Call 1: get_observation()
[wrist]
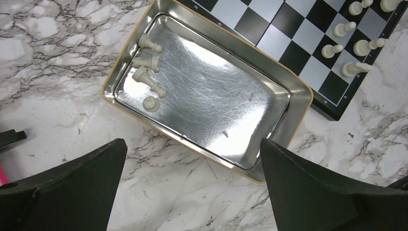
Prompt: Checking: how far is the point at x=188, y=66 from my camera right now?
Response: around 0.262 metres

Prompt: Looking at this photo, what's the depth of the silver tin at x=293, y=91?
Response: around 0.269 metres

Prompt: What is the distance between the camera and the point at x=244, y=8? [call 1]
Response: around 0.255 metres

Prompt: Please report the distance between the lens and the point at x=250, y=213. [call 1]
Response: around 0.287 metres

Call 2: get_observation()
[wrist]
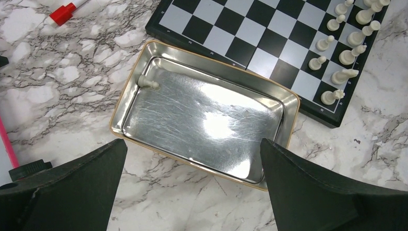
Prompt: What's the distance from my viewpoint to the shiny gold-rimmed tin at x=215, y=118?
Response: around 0.293 metres

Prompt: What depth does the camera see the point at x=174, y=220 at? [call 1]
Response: around 0.272 metres

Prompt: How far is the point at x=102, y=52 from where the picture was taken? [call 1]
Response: around 0.249 metres

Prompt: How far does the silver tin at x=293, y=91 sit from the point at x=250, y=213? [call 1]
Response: around 0.161 metres

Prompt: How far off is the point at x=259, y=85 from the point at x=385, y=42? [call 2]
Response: around 0.216 metres

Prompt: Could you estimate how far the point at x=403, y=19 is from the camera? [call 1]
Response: around 0.307 metres

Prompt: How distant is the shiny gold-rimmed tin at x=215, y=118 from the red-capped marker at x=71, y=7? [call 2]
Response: around 0.240 metres

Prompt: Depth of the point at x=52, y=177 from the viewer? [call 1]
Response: around 0.084 metres

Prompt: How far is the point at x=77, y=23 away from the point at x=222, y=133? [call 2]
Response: around 0.246 metres

